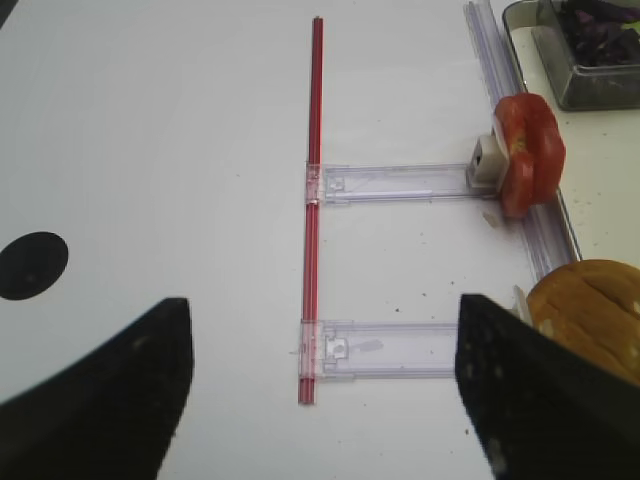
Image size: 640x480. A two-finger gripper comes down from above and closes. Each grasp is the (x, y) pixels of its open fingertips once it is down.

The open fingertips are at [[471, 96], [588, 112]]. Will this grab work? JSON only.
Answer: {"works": false, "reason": "slips"}

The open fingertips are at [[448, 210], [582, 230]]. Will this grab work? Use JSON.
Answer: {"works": false, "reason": "misses"}

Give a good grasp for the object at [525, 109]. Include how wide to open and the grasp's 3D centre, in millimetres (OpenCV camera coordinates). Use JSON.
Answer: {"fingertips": [[465, 167], [562, 131]], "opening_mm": 81, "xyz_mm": [143, -50, 365]}

